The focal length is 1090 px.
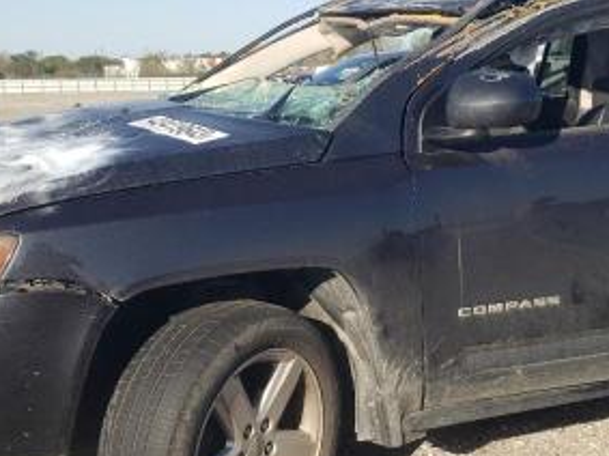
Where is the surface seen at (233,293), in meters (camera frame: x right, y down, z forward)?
(-0.21, 0.20, 3.36)

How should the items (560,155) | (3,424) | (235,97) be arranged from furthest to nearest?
(235,97) > (560,155) > (3,424)

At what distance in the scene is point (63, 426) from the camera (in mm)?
3033

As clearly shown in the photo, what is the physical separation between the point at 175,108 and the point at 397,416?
4.79ft

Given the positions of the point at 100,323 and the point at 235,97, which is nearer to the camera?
the point at 100,323

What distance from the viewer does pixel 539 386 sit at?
3622 millimetres

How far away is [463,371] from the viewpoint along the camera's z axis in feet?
11.4

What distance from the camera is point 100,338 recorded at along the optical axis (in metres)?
3.06

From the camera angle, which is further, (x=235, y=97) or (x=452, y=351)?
(x=235, y=97)

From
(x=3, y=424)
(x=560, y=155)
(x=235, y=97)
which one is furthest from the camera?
(x=235, y=97)

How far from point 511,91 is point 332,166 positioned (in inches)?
24.5

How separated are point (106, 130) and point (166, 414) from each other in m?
1.02

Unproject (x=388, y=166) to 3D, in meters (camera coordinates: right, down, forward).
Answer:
(0.26, -0.19, 3.37)

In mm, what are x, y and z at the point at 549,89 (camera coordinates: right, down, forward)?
(991, -562, 4360)

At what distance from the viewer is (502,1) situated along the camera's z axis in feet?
13.0

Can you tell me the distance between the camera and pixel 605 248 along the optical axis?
3612 mm

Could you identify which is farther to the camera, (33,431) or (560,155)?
(560,155)

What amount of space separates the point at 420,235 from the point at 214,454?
2.98 feet

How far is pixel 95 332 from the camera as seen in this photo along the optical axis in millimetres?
3004

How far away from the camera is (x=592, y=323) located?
3.65m

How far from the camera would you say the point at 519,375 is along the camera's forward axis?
3578mm

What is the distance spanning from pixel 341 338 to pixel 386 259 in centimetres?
32

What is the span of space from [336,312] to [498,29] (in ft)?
3.80
